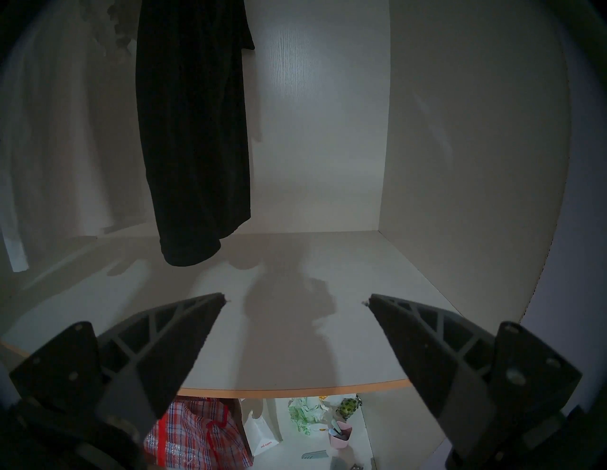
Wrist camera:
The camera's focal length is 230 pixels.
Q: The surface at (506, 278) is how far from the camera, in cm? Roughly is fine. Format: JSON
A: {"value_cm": 28}
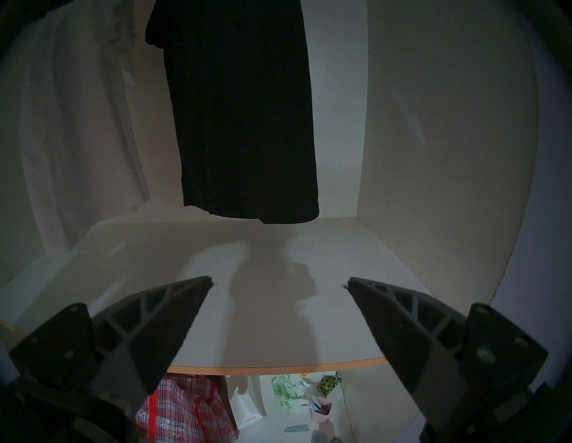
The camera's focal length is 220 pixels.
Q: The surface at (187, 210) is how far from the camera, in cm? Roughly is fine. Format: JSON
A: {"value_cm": 72}
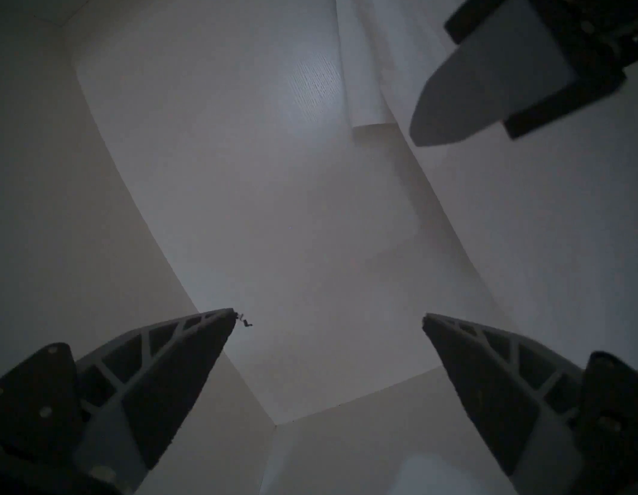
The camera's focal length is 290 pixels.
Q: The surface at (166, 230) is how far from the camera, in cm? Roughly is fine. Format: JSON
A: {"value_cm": 53}
